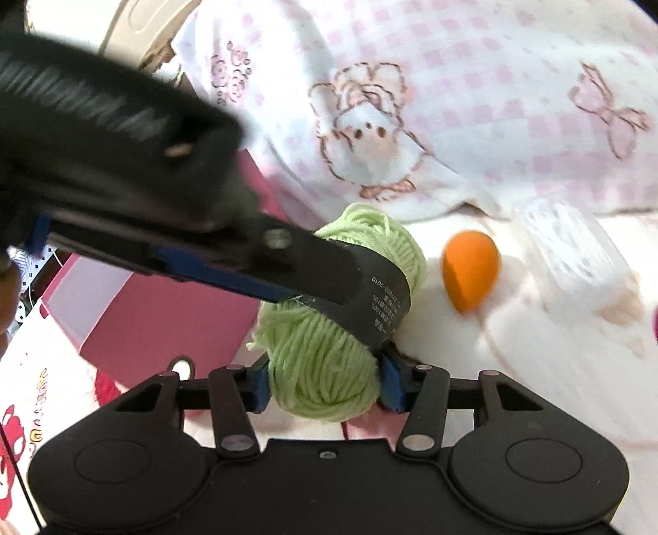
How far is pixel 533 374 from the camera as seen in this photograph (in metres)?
0.128

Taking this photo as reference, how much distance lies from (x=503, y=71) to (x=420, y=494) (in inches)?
10.18

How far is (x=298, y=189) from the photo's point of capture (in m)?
0.270

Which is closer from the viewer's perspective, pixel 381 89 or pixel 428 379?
pixel 428 379

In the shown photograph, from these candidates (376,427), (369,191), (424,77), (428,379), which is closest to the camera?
(428,379)

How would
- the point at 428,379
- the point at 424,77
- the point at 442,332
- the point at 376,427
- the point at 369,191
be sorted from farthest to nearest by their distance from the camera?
the point at 369,191
the point at 424,77
the point at 442,332
the point at 376,427
the point at 428,379

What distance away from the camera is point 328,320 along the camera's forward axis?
109 millimetres

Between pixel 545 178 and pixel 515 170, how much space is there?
0.084 feet

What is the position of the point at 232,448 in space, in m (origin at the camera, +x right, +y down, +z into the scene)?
(-0.018, 0.032, 0.052)

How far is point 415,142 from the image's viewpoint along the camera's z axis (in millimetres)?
213

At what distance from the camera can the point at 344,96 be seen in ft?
0.729

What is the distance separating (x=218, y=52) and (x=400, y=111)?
202mm

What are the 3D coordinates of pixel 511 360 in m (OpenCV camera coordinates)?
(0.097, 0.039, 0.138)

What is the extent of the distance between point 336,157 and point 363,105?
0.051 meters

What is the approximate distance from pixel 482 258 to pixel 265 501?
171 mm

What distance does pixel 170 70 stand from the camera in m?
0.255

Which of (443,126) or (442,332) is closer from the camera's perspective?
(442,332)

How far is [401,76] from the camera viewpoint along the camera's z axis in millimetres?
201

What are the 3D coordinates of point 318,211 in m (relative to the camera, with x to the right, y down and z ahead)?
(-0.008, -0.068, 0.276)

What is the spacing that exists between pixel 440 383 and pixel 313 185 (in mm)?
221

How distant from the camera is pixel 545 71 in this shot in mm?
142

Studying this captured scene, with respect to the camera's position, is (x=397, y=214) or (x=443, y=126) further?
(x=397, y=214)

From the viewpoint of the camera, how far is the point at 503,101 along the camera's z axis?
170mm
